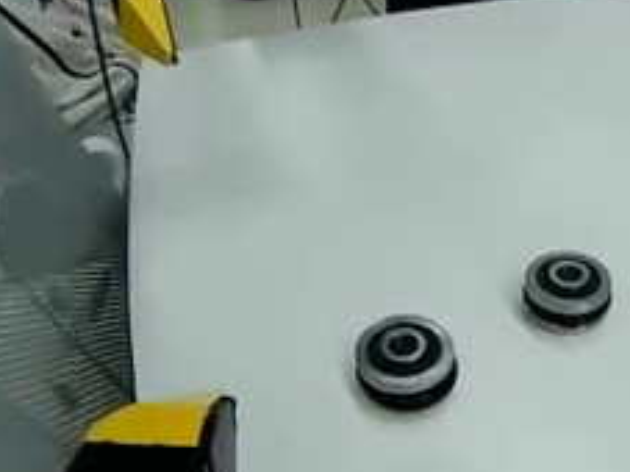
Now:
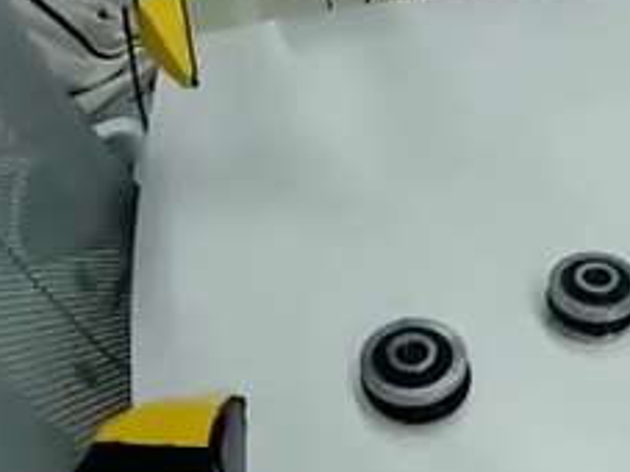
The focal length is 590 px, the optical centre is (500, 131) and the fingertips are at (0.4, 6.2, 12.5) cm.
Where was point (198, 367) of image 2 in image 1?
[191, 368]
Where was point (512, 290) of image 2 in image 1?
[490, 285]
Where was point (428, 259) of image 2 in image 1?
[409, 261]
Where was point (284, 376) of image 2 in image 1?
[274, 372]
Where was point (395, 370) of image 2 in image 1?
[387, 361]
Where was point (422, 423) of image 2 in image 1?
[413, 411]
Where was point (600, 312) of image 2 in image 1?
[573, 305]
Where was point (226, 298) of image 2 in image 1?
[216, 300]
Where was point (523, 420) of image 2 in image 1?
[506, 411]
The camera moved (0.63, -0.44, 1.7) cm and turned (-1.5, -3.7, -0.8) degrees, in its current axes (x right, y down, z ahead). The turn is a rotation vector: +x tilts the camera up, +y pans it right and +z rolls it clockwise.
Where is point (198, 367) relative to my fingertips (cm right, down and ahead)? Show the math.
Match in image 1: (191, 368)
Lens distortion: too large to triangulate
Depth by eye ≈ 21.8 cm
Right of the camera ≈ -13.2 cm
Down from the camera ≈ 10.3 cm
From the fingertips = (right, down, depth) − fingertips = (-13.2, 10.3, 21.8) − (0.4, 6.2, 12.5) = (-13.6, 4.1, 9.3) cm
Between the fingers? no
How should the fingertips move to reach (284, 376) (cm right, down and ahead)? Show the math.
Match in image 1: (274, 372)
Lens distortion: too large to triangulate
Depth by eye ≈ 22.0 cm
Right of the camera ≈ -9.0 cm
Down from the camera ≈ 10.3 cm
From the fingertips = (right, down, depth) − fingertips = (-9.0, 10.3, 22.0) − (0.4, 6.2, 12.5) = (-9.4, 4.1, 9.5) cm
Between the fingers? no
